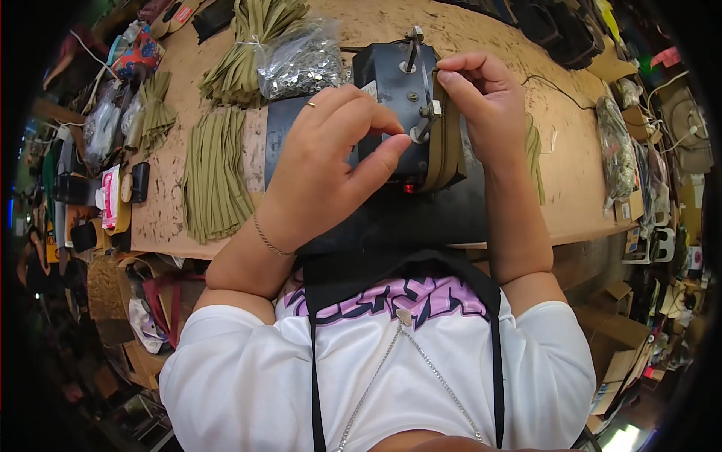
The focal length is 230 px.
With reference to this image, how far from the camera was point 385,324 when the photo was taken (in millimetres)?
201

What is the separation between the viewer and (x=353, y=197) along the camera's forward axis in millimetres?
168

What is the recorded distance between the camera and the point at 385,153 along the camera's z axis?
161 millimetres

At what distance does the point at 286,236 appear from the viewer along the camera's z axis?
18.0cm

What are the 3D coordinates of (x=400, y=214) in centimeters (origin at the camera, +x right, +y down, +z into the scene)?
(5.5, -1.4, 38.2)

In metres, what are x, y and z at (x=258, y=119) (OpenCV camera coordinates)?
(-0.222, -0.212, 0.401)

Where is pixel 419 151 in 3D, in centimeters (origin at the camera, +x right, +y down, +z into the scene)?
(5.5, -7.7, 23.6)

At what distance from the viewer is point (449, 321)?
202 millimetres

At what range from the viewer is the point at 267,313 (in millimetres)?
237

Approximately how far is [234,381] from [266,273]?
0.120 metres

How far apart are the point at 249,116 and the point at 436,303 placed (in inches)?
18.74

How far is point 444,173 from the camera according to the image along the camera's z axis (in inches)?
9.14

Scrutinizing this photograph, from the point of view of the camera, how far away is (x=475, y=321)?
20.7 cm

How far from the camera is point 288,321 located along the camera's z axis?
197 mm
